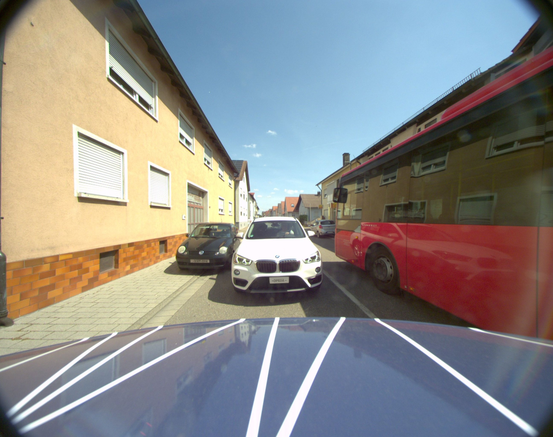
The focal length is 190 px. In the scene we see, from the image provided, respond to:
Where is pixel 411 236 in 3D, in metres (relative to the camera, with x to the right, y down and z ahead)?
(2.11, 0.24, 3.05)

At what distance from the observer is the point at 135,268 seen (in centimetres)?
556

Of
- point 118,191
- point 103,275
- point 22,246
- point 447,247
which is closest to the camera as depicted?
point 447,247

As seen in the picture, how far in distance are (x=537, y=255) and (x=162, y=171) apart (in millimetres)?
8665

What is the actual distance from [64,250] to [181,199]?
5.20m

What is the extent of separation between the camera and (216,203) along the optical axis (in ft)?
47.4

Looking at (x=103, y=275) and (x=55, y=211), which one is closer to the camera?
(x=55, y=211)

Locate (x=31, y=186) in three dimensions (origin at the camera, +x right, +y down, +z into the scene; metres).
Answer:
(-4.03, -0.56, 3.18)

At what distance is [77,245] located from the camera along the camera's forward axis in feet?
12.9

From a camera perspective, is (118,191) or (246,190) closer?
(118,191)

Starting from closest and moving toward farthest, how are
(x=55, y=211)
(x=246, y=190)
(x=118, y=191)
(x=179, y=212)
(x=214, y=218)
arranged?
(x=55, y=211), (x=118, y=191), (x=179, y=212), (x=214, y=218), (x=246, y=190)

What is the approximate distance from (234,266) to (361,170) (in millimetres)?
3875

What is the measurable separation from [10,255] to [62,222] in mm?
892

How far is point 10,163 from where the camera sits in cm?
292

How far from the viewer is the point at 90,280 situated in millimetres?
4125

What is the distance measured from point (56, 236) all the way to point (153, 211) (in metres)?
3.04

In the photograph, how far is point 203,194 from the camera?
12331 mm

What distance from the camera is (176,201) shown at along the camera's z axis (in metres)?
8.17

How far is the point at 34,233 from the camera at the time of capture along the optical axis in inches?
126

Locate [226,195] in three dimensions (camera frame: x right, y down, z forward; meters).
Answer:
(-4.78, -2.32, 18.04)

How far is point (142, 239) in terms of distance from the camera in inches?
235

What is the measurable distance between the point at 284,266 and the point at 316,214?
42.5m

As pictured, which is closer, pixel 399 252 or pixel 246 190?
pixel 399 252
